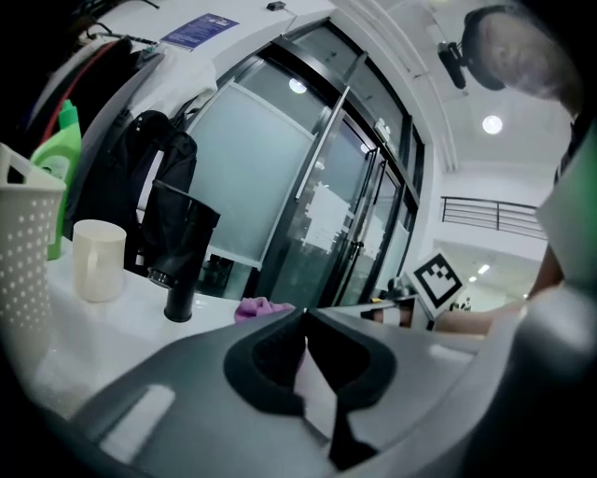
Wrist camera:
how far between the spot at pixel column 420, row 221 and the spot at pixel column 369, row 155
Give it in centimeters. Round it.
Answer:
Approx. 195 centimeters.
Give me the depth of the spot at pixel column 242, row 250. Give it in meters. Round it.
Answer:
Approx. 1.01 meters.
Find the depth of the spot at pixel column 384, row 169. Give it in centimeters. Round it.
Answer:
Approx. 165 centimeters.
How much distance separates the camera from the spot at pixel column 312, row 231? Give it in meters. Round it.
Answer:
Approx. 1.27 meters.
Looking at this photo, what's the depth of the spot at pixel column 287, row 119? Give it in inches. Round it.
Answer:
Approx. 39 inches.
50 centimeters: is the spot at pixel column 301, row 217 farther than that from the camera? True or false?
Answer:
True.
